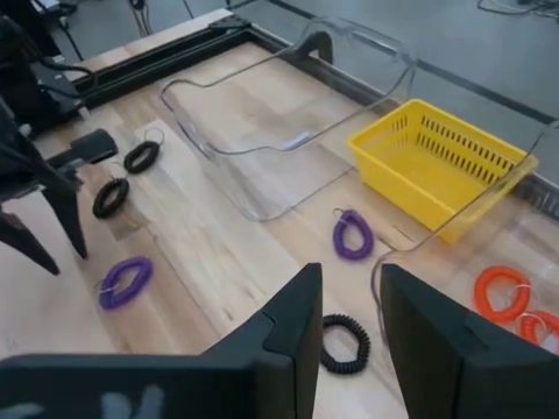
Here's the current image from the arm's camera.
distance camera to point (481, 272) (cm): 32.9
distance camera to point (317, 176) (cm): 44.3
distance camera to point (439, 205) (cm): 32.1
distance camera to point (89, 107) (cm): 61.3
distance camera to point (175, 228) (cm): 42.3
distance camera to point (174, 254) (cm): 40.0
